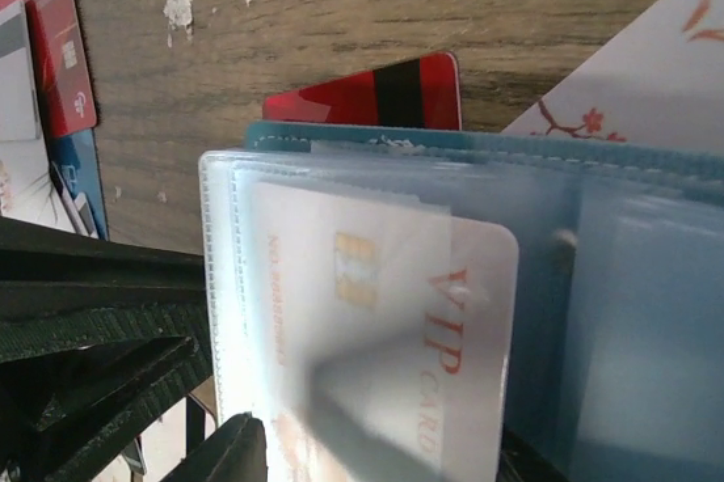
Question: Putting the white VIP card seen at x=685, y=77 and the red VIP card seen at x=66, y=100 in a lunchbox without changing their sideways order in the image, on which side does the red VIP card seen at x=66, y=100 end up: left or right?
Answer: Left

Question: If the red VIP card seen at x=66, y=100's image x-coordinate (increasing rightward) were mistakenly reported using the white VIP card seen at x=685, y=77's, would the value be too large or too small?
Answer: Too large

